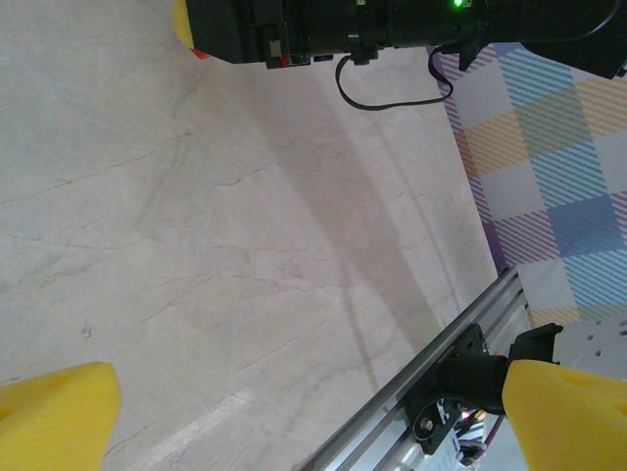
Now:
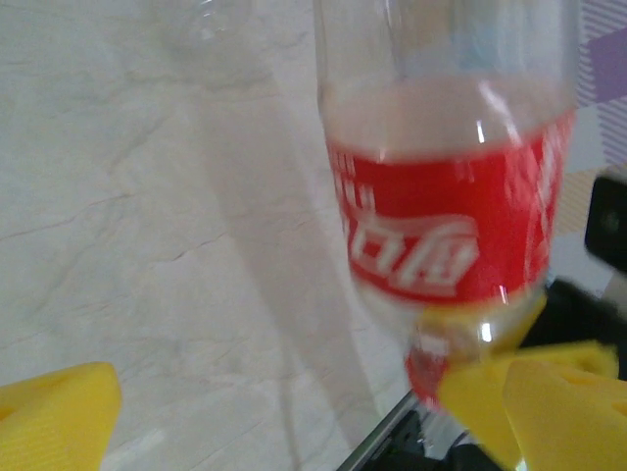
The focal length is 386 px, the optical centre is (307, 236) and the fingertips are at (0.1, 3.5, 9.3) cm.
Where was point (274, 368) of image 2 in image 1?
[333, 276]
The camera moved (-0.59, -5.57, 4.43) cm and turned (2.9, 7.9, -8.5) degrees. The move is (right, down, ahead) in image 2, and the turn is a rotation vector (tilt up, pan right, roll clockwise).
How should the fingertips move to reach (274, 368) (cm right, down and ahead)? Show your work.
In image 1: (333, 276)
Lens distortion: small
With the camera's turn undone = (333, 276) rotated by (-2.9, -7.9, 8.5) degrees = (272, 295)
Disparity in y = 295 - 368 = -73 px
Pixels from centre = 295 - 236 = 59 px
Depth = (focal length * move down - pixels from centre * move ahead) / disparity = (386 * (-5.57) - 59 * 4.43) / (-73) = (-2150.02 - 261.37) / (-73) = -2411.39 / (-73) = 33.0 cm
Right of the camera = (x - centre x) * depth / focal length = (274 - 307) * 33.0 / 386 = -2.8 cm
Down from the camera = (y - centre y) * depth / focal length = (368 - 236) * 33.0 / 386 = 11.3 cm
From the fingertips = (right, down, depth) - fingertips = (-2.8, 11.3, 33.0) - (0.1, 3.5, 9.3) = (-2.9, 7.8, 23.7) cm
Between the fingers? no
